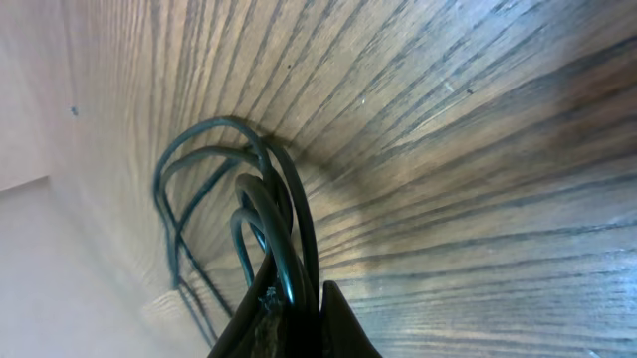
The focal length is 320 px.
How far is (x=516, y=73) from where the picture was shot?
2.80 inches

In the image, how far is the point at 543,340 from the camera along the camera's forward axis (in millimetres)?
96

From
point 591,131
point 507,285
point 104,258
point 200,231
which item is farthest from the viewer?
point 104,258

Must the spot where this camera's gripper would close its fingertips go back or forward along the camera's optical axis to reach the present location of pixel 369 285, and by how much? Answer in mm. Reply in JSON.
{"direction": "forward", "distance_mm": 44}

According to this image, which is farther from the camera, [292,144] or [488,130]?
[292,144]

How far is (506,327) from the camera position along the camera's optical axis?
10.2cm

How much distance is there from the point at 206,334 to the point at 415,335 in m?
0.338

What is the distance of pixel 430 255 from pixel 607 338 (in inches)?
1.88

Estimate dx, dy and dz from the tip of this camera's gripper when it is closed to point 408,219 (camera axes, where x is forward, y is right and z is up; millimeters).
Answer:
(14, 31, 21)

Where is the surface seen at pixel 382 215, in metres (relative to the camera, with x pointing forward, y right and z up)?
(0.116, 0.024, -0.014)

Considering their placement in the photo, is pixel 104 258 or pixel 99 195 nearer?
pixel 99 195

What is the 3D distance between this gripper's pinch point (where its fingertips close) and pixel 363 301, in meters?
0.061

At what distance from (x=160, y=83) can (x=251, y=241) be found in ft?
0.339

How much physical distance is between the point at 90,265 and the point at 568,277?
0.942 m

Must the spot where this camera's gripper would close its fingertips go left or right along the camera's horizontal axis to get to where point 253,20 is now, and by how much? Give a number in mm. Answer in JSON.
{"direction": "left", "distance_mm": 22}

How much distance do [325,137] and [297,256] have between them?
0.050 meters

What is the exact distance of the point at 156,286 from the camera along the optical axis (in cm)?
46.6

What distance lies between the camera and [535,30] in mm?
66

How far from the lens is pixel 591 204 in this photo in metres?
0.073

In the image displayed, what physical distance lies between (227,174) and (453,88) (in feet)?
0.420

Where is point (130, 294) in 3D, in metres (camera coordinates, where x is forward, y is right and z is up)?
(0.737, -0.425, -0.271)

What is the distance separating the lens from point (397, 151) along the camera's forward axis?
10.0 centimetres

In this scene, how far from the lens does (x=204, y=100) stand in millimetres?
159

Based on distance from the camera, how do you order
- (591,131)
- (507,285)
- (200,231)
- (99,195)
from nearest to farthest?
(591,131), (507,285), (200,231), (99,195)

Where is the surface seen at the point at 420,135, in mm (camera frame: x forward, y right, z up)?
(93, 30, 12)

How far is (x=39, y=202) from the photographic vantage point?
30.35 inches

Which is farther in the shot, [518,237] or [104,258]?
[104,258]
